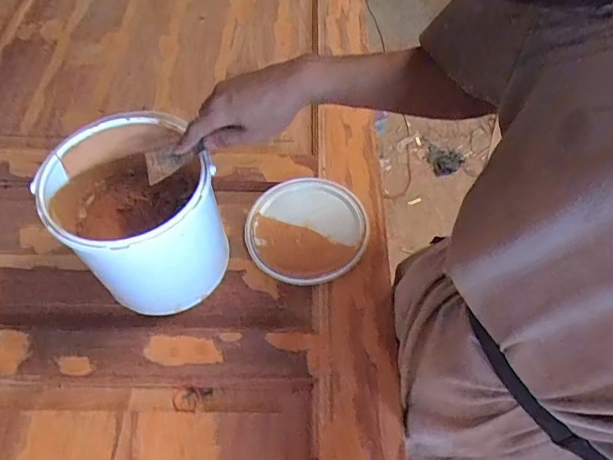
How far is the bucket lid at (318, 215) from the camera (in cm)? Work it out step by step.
Edge pixels: (243, 231), (369, 231)
True size ≈ 18.2 cm
Size in pixels = 369 - 243 = 126 px
Focal length ≈ 450 px
Depth = focal length · true size / size in pixels = 450 · 18.2 / 126 = 65.0 cm
